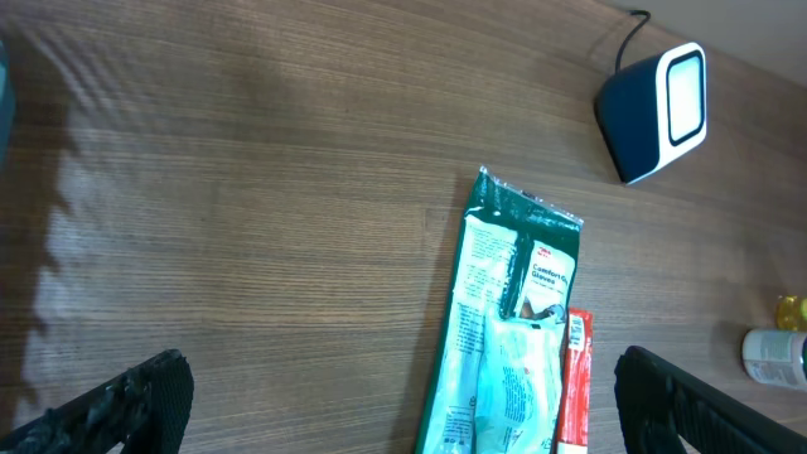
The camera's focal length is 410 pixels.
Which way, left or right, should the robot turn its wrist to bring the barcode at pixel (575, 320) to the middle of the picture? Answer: right
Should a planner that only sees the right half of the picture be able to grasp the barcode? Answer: yes
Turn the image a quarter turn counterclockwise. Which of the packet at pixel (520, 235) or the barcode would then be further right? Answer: the barcode
